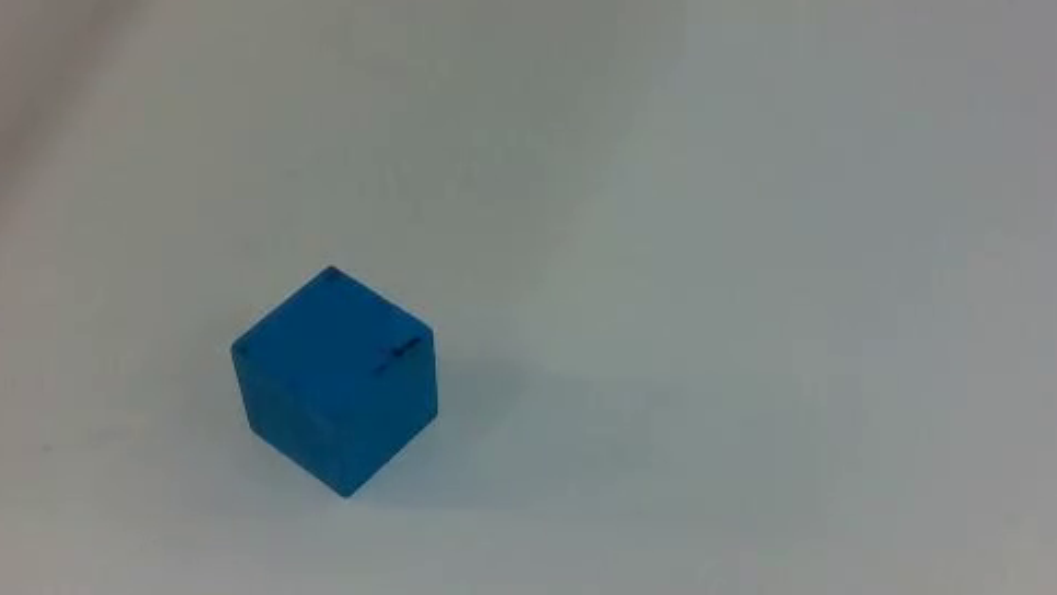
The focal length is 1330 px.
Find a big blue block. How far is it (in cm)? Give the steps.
Position in the image: (333, 381)
Edges: (275, 309), (404, 446)
Span in the image = sqrt((404 - 275)**2 + (446 - 309)**2) = 188 px
Real span ~ 6.7 cm
Distance from the camera = focal length * real span / span in the image = 1330 * 6.7 / 188 = 47.4 cm
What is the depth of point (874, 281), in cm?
53.0
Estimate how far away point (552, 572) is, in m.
0.447
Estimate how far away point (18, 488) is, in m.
0.473
